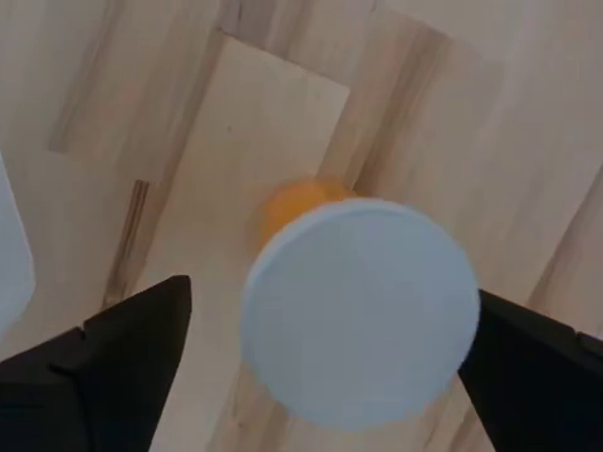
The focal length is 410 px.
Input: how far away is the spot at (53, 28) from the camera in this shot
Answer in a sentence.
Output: From the lens, the spot at (53, 28) is about 11.5 centimeters away.
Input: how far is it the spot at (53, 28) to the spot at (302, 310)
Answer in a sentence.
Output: As the crow flies, the spot at (53, 28) to the spot at (302, 310) is 11.1 centimeters.
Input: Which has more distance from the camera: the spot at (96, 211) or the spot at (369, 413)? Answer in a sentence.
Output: Of the spot at (369, 413) and the spot at (96, 211), the one with the larger depth is the spot at (96, 211).
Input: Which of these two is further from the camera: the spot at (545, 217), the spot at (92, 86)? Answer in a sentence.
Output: In this photo, of the spot at (545, 217) and the spot at (92, 86), the more distant one is the spot at (545, 217).
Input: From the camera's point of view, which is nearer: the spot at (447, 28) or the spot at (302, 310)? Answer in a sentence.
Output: For the spot at (447, 28) versus the spot at (302, 310), closer to the camera is the spot at (302, 310).
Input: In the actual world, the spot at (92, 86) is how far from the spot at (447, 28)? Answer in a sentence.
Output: The distance separating the spot at (92, 86) and the spot at (447, 28) is roughly 11.1 centimeters.
